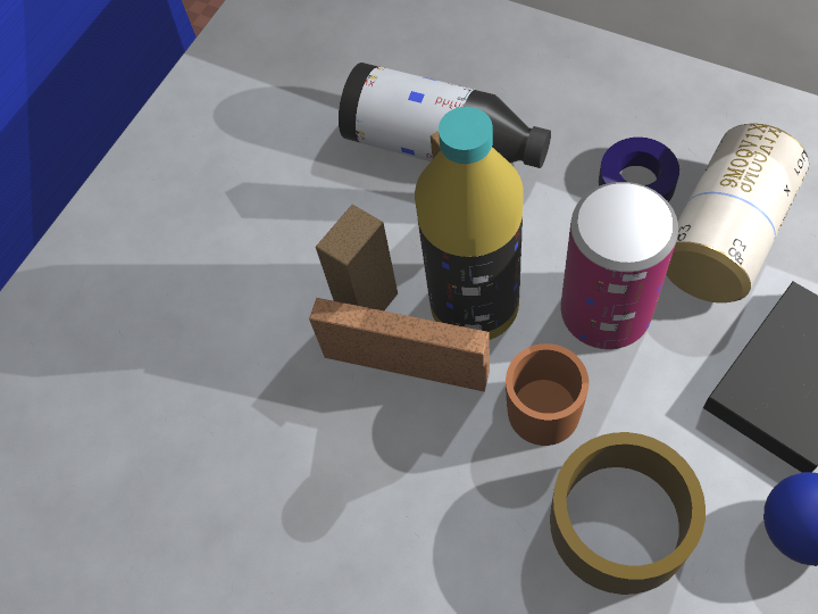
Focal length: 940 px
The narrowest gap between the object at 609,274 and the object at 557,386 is 3 cm.
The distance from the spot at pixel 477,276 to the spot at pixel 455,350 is 5 cm.
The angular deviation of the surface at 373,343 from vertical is 0 deg.
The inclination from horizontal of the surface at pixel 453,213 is 64 deg.
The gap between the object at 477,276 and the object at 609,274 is 3 cm.
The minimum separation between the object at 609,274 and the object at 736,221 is 1 cm.
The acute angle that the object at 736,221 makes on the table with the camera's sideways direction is 59 deg.
